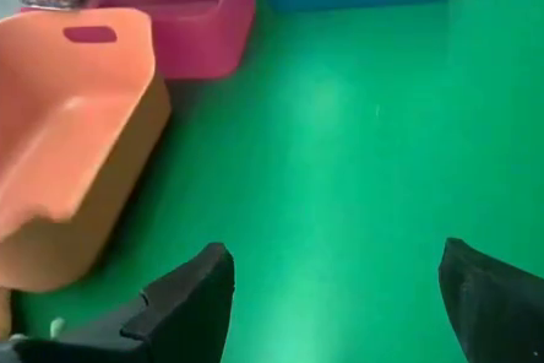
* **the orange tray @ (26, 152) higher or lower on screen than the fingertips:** Higher.
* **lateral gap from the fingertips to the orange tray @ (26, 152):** Left by 0.24 meters.
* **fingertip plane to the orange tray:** 0.22 meters.
